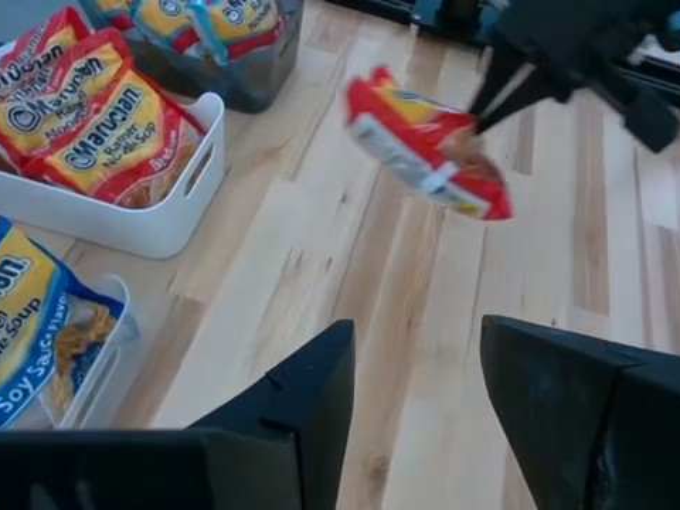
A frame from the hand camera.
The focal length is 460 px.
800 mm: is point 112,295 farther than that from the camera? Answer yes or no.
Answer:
no
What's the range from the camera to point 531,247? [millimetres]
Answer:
around 461 mm
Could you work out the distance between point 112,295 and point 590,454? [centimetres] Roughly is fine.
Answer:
around 34 cm
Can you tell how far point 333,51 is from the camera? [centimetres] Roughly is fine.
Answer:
around 60 cm
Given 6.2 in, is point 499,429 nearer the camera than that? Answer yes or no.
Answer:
no
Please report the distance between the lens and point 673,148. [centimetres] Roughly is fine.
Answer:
around 58 cm
